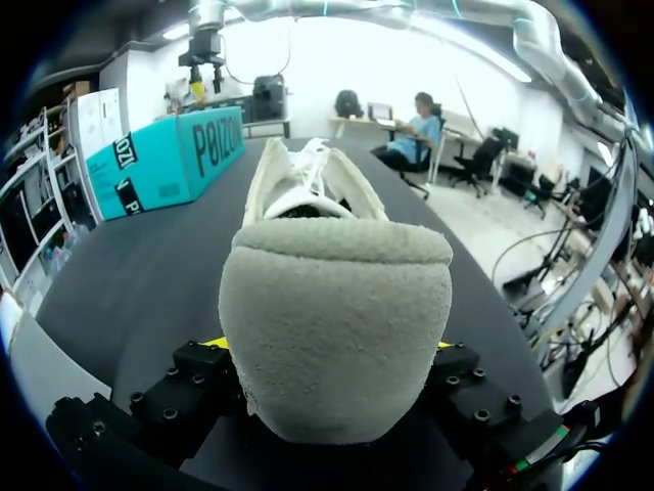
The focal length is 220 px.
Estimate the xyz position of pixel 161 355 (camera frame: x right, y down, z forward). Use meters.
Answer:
(-0.127, 0.079, 0.114)

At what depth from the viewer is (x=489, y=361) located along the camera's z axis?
0.381ft

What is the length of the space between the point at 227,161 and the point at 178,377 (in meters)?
0.532

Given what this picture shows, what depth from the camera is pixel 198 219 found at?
0.269m

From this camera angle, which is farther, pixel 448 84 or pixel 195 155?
pixel 448 84

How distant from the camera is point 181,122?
0.237m

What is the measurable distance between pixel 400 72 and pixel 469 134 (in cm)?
173.1

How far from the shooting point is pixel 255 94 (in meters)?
1.957

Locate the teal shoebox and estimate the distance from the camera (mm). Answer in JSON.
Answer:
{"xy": [169, 152], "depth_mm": 249}

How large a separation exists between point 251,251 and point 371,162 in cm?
52.8

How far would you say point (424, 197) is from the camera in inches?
86.44

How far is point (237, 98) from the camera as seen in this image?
1.978 m

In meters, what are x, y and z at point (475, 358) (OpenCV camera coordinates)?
(0.059, 0.043, 0.065)

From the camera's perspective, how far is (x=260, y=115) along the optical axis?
2.136 meters

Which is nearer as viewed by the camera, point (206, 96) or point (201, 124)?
point (201, 124)

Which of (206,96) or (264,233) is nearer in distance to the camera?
(264,233)

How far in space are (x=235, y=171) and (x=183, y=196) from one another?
0.170 m

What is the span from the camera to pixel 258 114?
212.1 centimetres
